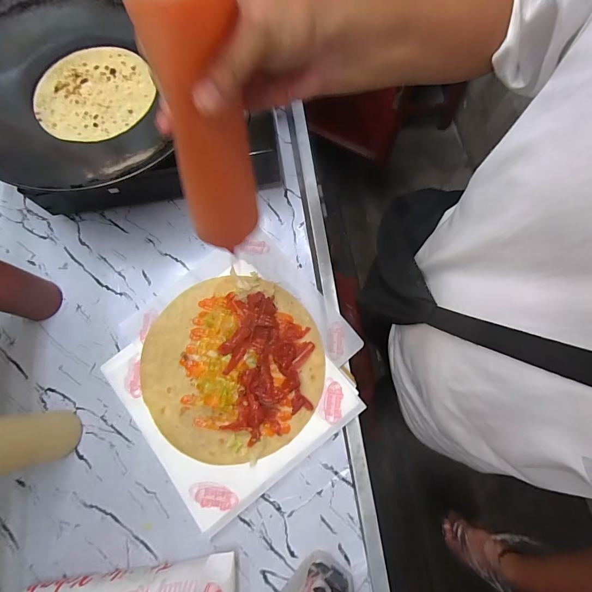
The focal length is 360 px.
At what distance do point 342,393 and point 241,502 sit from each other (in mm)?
185

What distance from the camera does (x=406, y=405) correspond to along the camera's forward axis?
63.5cm

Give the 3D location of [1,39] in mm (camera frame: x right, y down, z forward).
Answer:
(-358, -312, 433)

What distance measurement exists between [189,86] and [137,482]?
0.466m

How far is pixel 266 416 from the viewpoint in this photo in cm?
45.9

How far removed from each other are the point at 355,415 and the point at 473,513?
1.168m

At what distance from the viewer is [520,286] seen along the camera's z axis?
269 mm

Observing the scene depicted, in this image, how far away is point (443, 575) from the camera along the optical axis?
167.0cm

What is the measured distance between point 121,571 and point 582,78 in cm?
62.2

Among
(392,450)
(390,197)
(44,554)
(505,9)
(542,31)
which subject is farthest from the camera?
(390,197)

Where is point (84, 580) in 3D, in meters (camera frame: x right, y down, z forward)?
(-0.243, 0.327, 0.410)

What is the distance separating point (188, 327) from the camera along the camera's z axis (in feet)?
1.630

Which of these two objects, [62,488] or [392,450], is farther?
[392,450]

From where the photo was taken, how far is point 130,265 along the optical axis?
1.730ft

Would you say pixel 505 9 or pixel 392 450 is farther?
pixel 392 450

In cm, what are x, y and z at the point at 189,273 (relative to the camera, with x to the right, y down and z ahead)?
(-15.6, -3.3, 52.3)

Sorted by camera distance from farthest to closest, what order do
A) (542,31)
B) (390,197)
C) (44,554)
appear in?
(390,197) → (44,554) → (542,31)

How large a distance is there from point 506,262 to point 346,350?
255 millimetres

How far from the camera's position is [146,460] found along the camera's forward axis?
1.528ft

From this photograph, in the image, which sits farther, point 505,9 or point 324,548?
point 324,548

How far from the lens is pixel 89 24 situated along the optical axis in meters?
0.478

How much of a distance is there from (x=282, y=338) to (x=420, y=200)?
0.270 meters

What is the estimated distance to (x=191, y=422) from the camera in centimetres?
46.6
